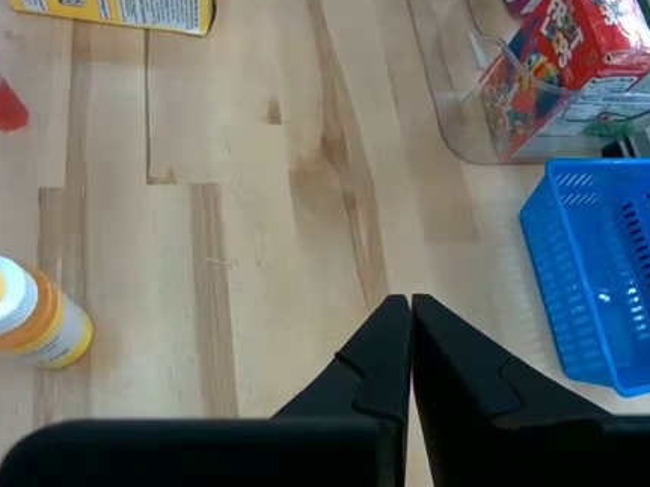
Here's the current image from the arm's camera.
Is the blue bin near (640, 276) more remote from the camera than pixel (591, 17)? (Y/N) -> Y
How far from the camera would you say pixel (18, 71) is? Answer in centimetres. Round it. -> approximately 32 centimetres
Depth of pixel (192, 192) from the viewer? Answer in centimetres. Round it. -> approximately 32 centimetres
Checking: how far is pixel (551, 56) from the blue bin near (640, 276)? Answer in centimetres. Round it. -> approximately 18 centimetres
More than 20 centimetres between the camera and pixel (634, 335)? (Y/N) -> Y
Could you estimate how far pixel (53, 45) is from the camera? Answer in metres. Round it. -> approximately 0.33 metres
